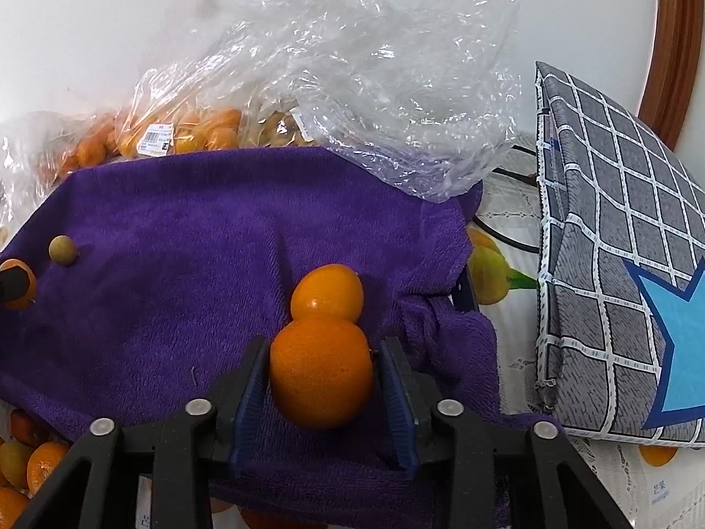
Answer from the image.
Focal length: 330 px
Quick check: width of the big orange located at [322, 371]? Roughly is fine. A gripper closing on the big orange located at [322, 371] needs an opening of about 33 mm.
